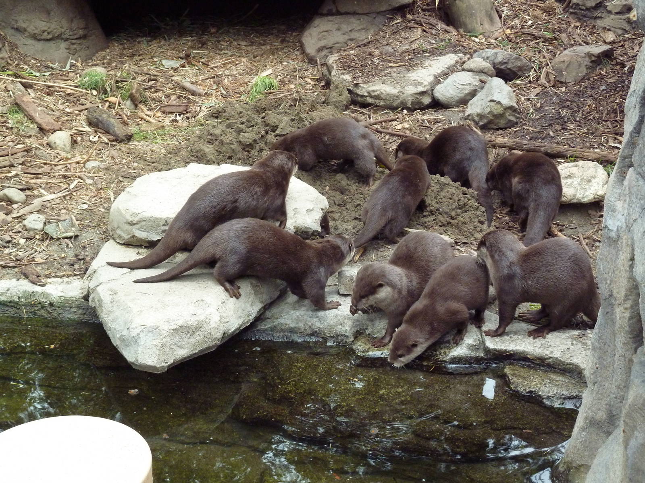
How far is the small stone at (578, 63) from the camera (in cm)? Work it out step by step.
Endpoints: (556, 79), (608, 45)
Real size ≈ 23.5 cm
Size in pixels = √((608 - 556)² + (79 - 45)²) = 62 px
Focal length ≈ 1340 px
Depth = focal length · real size / size in pixels = 1340 · 23.5 / 62 = 507.9 cm
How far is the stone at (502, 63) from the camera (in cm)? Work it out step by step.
Endpoints: (476, 52), (527, 74)
Real size ≈ 23.3 cm
Size in pixels = √((527 - 476)² + (74 - 52)²) = 56 px
Depth = focal length · real size / size in pixels = 1340 · 23.3 / 56 = 557.5 cm
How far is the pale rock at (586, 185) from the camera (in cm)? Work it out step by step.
Endpoints: (560, 178), (608, 178)
Real size ≈ 17.1 cm
Size in pixels = 608 - 560 = 48 px
Depth = focal length · real size / size in pixels = 1340 · 17.1 / 48 = 477.4 cm
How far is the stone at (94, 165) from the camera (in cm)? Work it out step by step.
Endpoints: (84, 165), (104, 165)
Real size ≈ 7.4 cm
Size in pixels = 104 - 84 = 20 px
Depth = focal length · real size / size in pixels = 1340 · 7.4 / 20 = 495.8 cm
